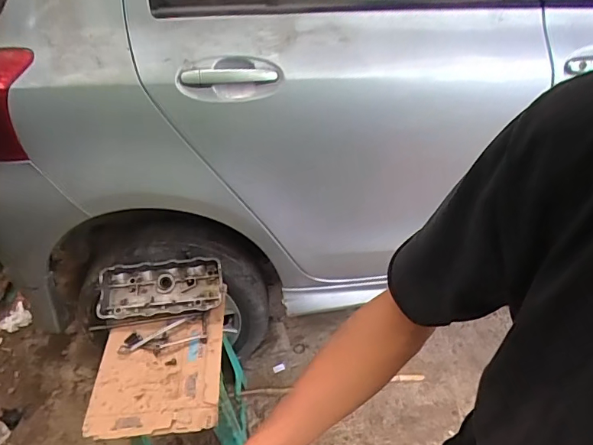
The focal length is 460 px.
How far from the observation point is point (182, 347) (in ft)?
3.63

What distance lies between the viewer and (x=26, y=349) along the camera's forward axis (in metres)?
1.60

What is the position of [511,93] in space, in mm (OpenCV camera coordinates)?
(577, -345, 1221)

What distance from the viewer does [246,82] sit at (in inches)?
38.95

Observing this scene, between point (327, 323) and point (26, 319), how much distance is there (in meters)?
1.10

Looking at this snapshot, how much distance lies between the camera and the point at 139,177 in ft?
3.52

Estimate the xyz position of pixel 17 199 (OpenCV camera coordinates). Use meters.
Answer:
(-0.698, -0.058, 1.139)

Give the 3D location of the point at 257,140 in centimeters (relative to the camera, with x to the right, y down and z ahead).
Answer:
(-9.4, -19.6, 108.5)

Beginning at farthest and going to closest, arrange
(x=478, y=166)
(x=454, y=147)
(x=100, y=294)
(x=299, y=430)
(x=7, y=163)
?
1. (x=454, y=147)
2. (x=100, y=294)
3. (x=7, y=163)
4. (x=299, y=430)
5. (x=478, y=166)

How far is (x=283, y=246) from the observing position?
4.225 ft

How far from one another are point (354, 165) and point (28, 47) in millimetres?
834

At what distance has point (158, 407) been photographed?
3.262 feet

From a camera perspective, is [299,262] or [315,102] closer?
[315,102]

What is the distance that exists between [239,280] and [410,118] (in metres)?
0.66

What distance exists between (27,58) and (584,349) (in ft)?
3.87

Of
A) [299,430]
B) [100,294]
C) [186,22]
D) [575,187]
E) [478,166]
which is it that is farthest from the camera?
[100,294]

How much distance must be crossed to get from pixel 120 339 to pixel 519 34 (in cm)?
120.0

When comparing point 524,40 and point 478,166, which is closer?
point 478,166

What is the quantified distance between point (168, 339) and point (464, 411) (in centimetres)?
97.8

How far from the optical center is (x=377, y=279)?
135.0cm

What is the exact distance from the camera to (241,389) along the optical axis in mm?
1508

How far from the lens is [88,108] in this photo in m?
0.96
